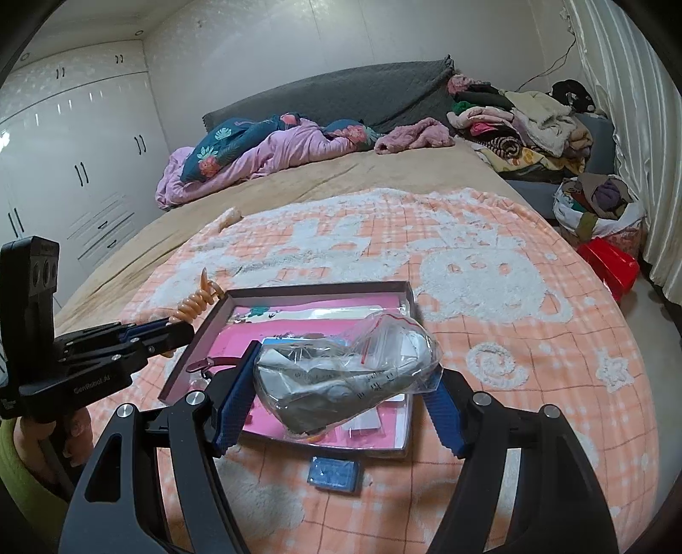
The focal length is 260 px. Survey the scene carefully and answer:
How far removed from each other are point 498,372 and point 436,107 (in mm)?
1925

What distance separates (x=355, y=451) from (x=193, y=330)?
16.4cm

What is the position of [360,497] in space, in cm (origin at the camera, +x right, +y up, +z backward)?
(2.0, -19.9, -17.8)

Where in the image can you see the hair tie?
[196,303]

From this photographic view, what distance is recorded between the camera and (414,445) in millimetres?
206

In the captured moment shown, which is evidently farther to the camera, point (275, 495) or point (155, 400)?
point (155, 400)

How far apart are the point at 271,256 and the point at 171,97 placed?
283.1 centimetres

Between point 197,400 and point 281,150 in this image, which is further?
point 281,150

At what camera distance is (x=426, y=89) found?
1.435 meters

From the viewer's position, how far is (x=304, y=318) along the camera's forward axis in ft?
1.255

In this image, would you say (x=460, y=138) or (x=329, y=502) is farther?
(x=460, y=138)

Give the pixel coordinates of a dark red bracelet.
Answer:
(226, 361)

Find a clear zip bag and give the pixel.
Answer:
(345, 375)

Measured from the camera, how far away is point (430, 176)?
818 millimetres

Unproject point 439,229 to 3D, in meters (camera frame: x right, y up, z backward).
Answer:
(0.211, 0.107, -0.516)

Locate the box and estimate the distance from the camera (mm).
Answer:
(316, 292), 392 mm

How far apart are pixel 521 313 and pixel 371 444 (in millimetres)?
257

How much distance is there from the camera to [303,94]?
166.2 centimetres

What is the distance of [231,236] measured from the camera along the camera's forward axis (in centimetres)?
69.4

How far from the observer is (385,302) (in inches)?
14.42

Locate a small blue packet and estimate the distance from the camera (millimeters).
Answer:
(335, 473), 184 millimeters

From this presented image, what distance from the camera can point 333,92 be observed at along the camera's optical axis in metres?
1.618
